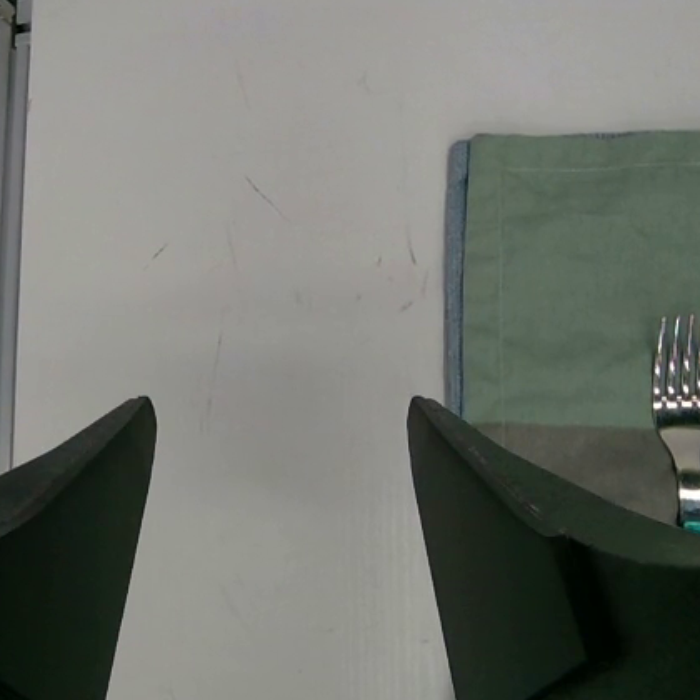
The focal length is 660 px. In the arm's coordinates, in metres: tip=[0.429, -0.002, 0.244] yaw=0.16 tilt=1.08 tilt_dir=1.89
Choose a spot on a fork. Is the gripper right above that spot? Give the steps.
Fork: pixel (679, 405)
Going straight down, the gripper lands at: (395, 434)
Error right in the image ≈ 0.142 m
Error up in the image ≈ 0.014 m
Image right, in the arm's axes = (cos(yaw), sin(yaw)) = (cos(0.16), sin(0.16)) = (0.987, 0.159)
Image up, in the arm's axes = (-sin(yaw), cos(yaw)) = (-0.159, 0.987)
Move = error right · image right + error up · image up = 0.142 · (0.987, 0.159) + 0.014 · (-0.159, 0.987) = (0.138, 0.036) m
Goal = tip + move = (0.429, -0.002) + (0.138, 0.036) = (0.567, 0.034) m
Distance to move = √(0.138² + 0.036²) = 0.143 m
Lined up (within 0.02 m)? 0.143 ≥ 0.02, so no
